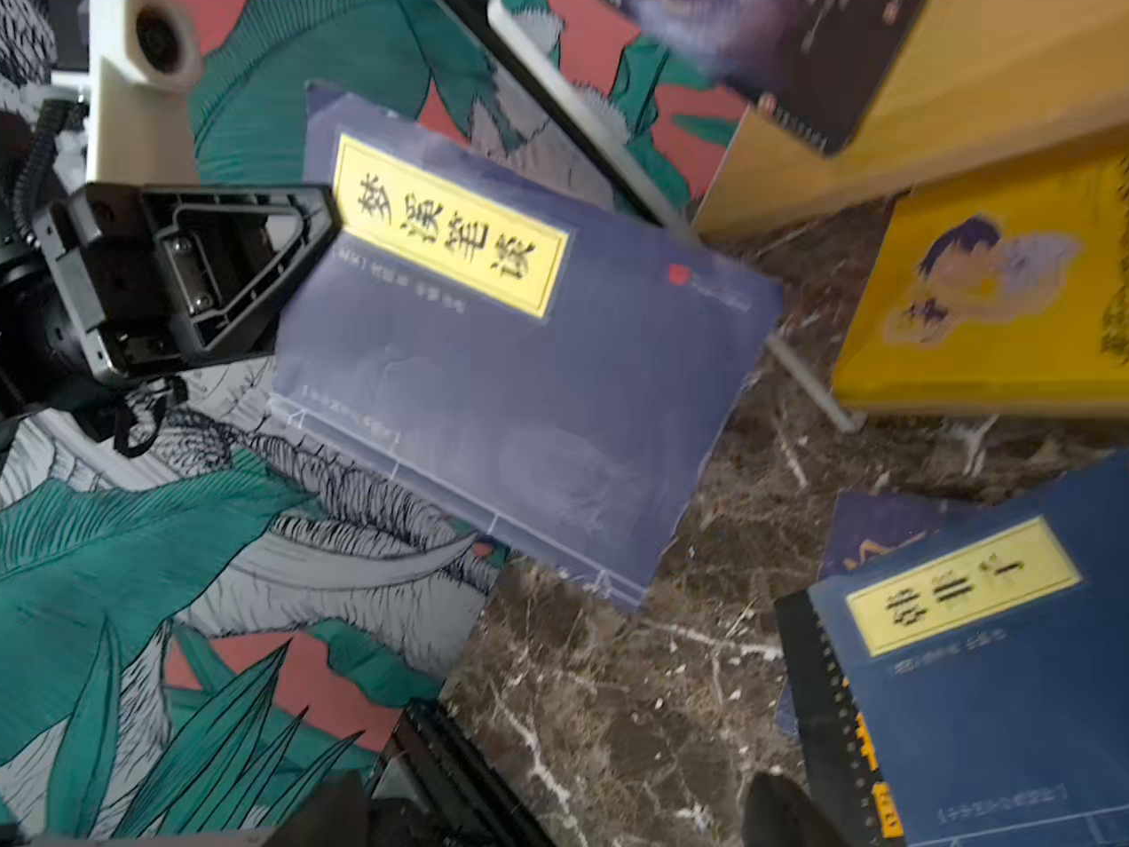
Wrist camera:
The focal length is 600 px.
For moving the blue book at <1126, 661> to the yellow-labelled book at <1115, 281>, state the direction in the image: up or down.
Up
Would carrying the yellow-labelled book at <1115, 281> to the yellow label at <463, 236> move it farther from the camera or closer to the camera?
Closer
To get the yellow label at <463, 236> onto the blue book at <1126, 661>, is the required image direction down or up?
Down
The blue book at <1126, 661> is fixed in place; which horizontal direction should the yellow label at <463, 236> be shifted to reach it?
Right
If the robot picked up the yellow label at <463, 236>, would it need to carry it left or right to reach the yellow-labelled book at <1115, 281>?
Right
